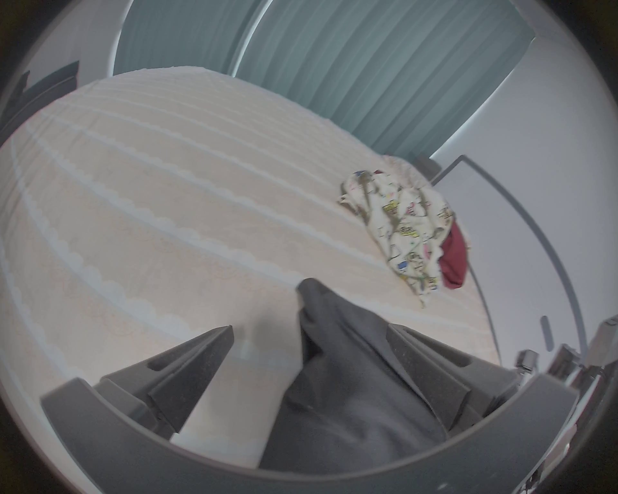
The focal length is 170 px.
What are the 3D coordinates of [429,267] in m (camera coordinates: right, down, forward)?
(0.217, 0.037, 0.257)

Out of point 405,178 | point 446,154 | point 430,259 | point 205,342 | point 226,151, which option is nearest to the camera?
point 205,342

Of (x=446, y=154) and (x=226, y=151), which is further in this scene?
(x=446, y=154)

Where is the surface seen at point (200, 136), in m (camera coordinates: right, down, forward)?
(-0.186, -0.191, 0.225)

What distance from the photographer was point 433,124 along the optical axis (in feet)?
3.310

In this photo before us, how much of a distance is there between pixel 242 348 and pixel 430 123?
1.818 meters

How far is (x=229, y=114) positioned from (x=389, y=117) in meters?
1.334

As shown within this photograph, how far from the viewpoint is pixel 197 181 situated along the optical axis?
0.176 metres

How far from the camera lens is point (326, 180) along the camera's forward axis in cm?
33.9

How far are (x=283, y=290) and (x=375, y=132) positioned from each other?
1.547 meters

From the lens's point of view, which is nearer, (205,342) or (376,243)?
(205,342)

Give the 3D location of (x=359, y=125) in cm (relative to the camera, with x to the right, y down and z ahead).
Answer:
(41.7, -98.4, 113.9)

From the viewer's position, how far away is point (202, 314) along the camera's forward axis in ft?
0.370

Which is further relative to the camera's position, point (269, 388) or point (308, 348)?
point (308, 348)

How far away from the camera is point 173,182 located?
15.8cm

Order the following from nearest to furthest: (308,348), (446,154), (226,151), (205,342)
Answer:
1. (205,342)
2. (308,348)
3. (226,151)
4. (446,154)

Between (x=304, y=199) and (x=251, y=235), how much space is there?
11.6 centimetres

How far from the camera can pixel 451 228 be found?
337 mm

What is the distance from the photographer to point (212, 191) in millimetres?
180

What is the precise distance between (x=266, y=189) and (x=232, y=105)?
0.392 metres

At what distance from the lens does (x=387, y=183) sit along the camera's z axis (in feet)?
1.056

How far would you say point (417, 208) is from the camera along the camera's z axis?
1.086 ft

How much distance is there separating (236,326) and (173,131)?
0.325 m
